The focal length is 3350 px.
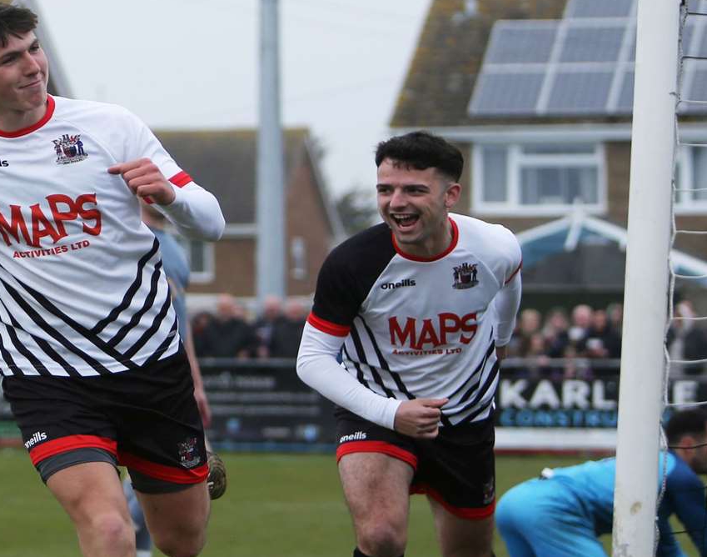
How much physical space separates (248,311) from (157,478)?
40.7 meters

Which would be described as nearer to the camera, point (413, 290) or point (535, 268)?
point (413, 290)

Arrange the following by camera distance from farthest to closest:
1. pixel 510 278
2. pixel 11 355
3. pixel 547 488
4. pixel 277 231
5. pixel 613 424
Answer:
1. pixel 277 231
2. pixel 613 424
3. pixel 547 488
4. pixel 510 278
5. pixel 11 355

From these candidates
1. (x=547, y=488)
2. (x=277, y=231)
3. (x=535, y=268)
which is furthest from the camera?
(x=535, y=268)

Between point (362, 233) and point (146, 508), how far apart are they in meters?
1.70

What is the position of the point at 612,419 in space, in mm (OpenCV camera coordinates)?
(3016, 1634, 39009)

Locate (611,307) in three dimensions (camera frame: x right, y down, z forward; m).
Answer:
(4.31, 0.48, 55.99)

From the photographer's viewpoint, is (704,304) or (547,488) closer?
(547,488)

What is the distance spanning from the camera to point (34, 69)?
408 inches

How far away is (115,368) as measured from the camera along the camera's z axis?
10306 millimetres

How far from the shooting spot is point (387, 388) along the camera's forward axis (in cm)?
1220

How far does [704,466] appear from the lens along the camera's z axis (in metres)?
17.8

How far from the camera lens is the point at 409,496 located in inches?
476

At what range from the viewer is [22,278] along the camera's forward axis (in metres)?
10.4

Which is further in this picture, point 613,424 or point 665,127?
point 613,424

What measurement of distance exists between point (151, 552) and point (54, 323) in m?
9.33

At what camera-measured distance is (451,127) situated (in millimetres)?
78921

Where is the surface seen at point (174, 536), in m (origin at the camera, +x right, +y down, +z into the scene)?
(-0.59, 0.84, 10.93)

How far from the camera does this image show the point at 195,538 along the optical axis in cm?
1096

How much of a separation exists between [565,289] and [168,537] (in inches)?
1904

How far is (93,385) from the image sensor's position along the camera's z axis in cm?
1026

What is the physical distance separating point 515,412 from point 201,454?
29.7 m

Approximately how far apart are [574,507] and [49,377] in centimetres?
769
